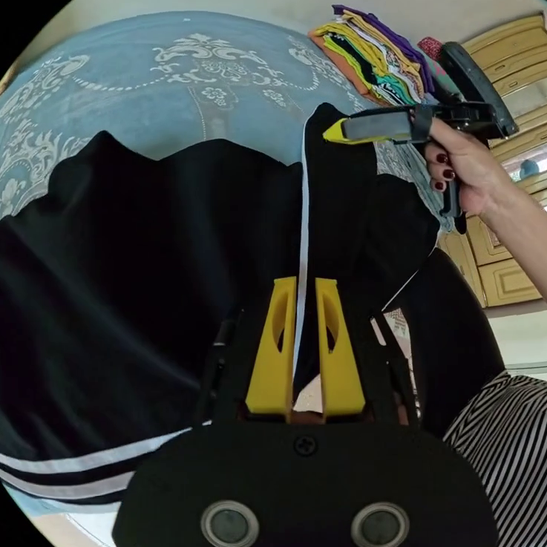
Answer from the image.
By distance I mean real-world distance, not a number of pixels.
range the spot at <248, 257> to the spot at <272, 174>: 0.11 meters
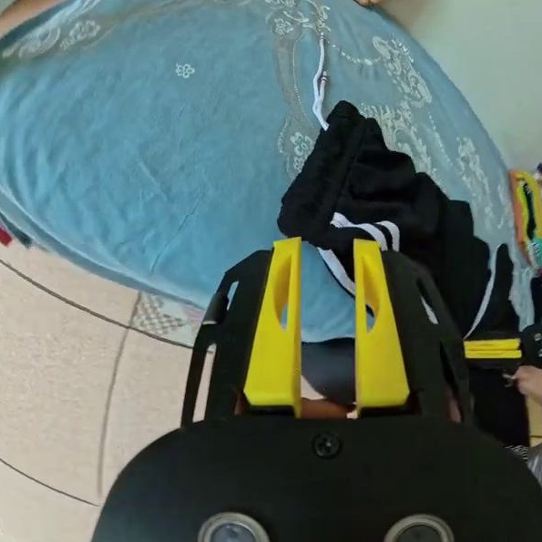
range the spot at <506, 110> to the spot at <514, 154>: 0.29 meters
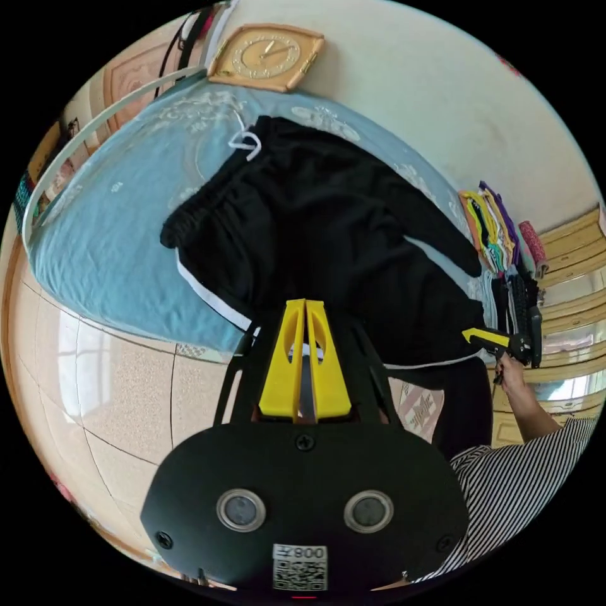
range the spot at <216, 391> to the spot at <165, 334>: 0.58 meters
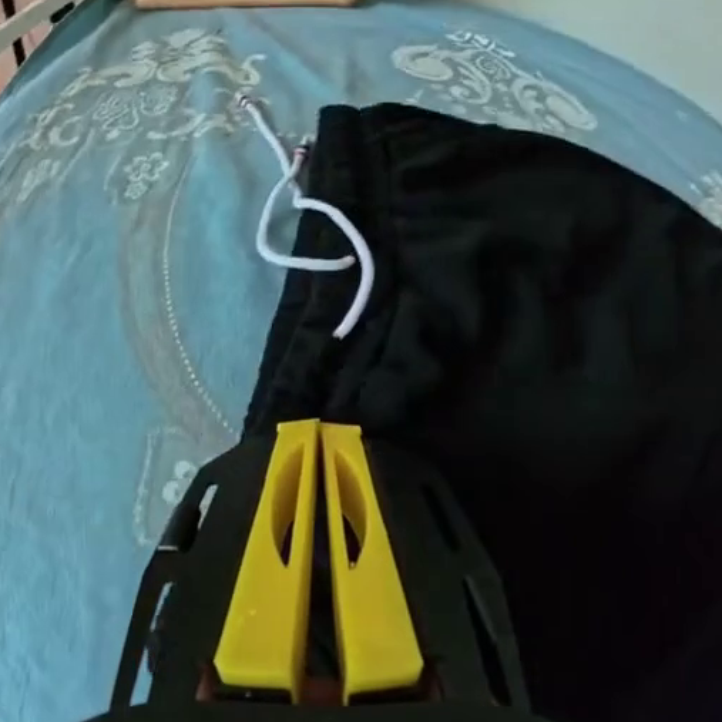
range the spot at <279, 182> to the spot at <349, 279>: 0.11 meters
